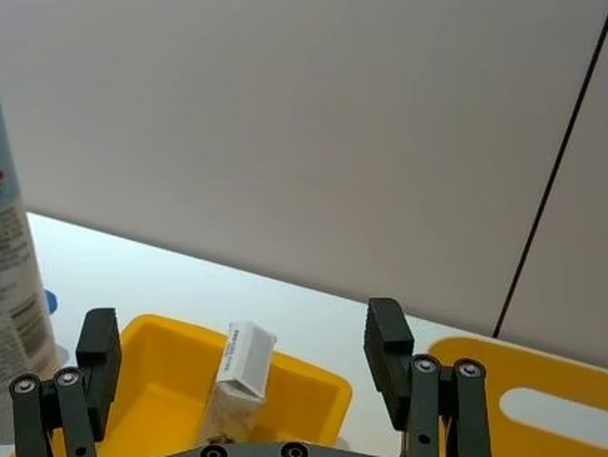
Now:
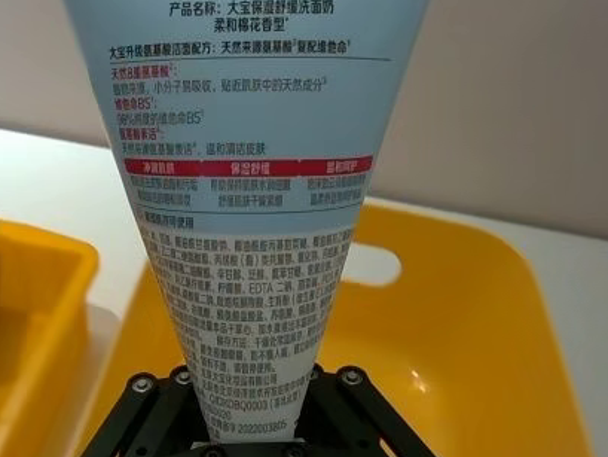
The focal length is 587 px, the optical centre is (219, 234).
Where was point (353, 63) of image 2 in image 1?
moved
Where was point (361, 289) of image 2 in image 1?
[588, 449]
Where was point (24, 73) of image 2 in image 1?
[264, 226]
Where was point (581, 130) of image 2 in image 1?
out of view
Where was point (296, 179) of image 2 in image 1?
moved
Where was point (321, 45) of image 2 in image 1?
moved
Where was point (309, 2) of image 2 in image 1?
moved
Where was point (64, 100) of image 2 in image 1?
[294, 249]
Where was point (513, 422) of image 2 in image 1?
out of view
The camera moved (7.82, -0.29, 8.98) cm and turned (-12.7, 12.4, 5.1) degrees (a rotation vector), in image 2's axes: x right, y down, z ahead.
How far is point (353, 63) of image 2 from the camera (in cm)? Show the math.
In image 1: it moved, so can't triangulate
Estimated depth: about 8.7 cm
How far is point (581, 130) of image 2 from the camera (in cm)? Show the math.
In image 1: out of view, so can't triangulate
Estimated depth: about 45.6 cm
